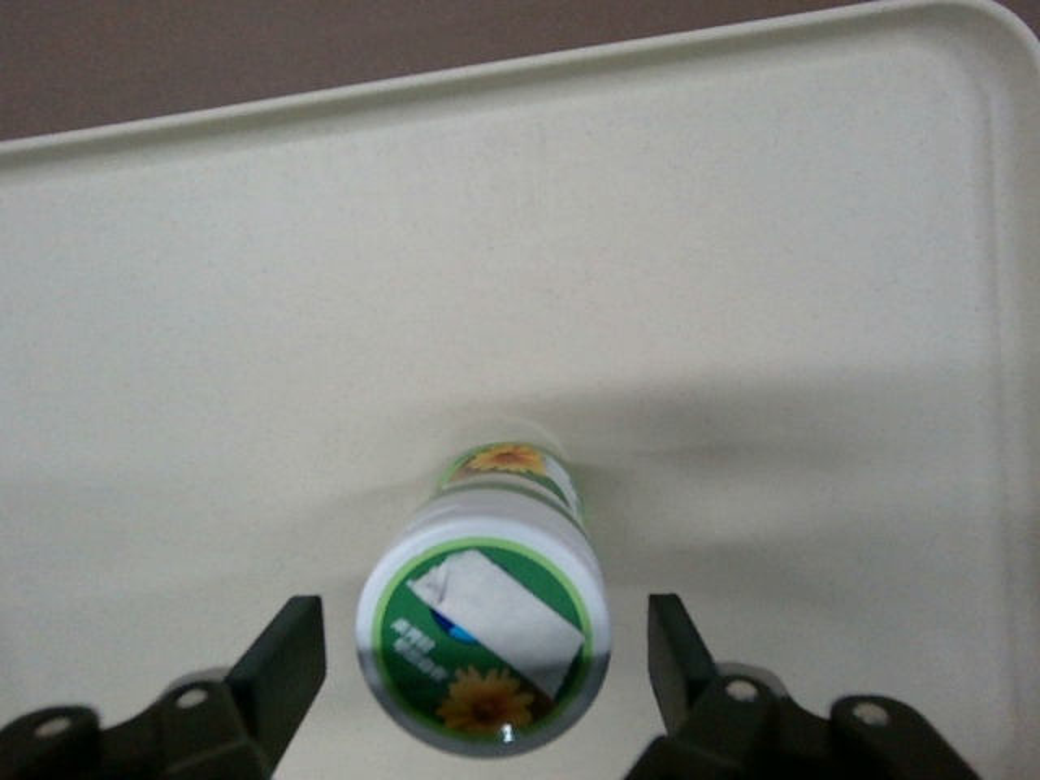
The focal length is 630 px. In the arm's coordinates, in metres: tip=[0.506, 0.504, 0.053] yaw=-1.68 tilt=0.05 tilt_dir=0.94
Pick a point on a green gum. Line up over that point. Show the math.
Green gum: pixel (483, 644)
Where the gripper would land: (488, 605)
Offset right in the image ≈ 0.002 m
Offset up in the image ≈ 0.002 m
Image right, in the arm's axes = (cos(yaw), sin(yaw)) = (cos(-1.68), sin(-1.68)) = (-0.109, -0.994)
Image up, in the arm's axes = (-sin(yaw), cos(yaw)) = (0.994, -0.109)
Move = offset right × image right + offset up × image up = 0.002 × (-0.109, -0.994) + 0.002 × (0.994, -0.109) = (0.002, -0.002) m
New position = tip + move = (0.506, 0.504) + (0.002, -0.002) = (0.508, 0.502) m
Length of the move = √(0.002² + (-0.002)²) = 0.003 m
Already lined up (within 0.02 m)? 0.003 < 0.02, so yes
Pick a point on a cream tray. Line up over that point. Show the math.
Cream tray: pixel (489, 244)
Where the gripper would land: (488, 605)
Offset right in the image ≈ -0.003 m
Offset up in the image ≈ 0.095 m
Image right, in the arm's axes = (cos(yaw), sin(yaw)) = (cos(-1.68), sin(-1.68)) = (-0.109, -0.994)
Image up, in the arm's axes = (-sin(yaw), cos(yaw)) = (0.994, -0.109)
Move = offset right × image right + offset up × image up = -0.003 × (-0.109, -0.994) + 0.095 × (0.994, -0.109) = (0.095, -0.007) m
New position = tip + move = (0.506, 0.504) + (0.095, -0.007) = (0.601, 0.497) m
Length of the move = √(0.095² + (-0.007)²) = 0.095 m
Already lined up (within 0.02 m)? 0.095 ≥ 0.02, so no
